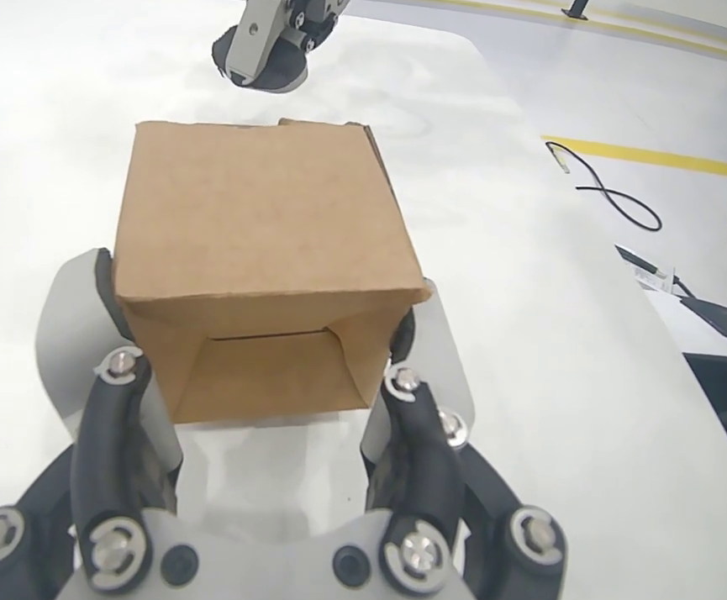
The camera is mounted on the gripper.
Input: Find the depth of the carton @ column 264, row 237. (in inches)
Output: I'd estimate 4.0 inches.
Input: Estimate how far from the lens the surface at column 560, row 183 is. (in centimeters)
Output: It's about 35.4 centimeters away.
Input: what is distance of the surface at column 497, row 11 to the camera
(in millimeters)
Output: Around 2682 millimeters.
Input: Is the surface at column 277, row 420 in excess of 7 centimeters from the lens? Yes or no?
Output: yes
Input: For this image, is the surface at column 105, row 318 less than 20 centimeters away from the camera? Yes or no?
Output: yes
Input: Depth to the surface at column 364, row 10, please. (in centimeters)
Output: The depth is 229.8 centimeters.
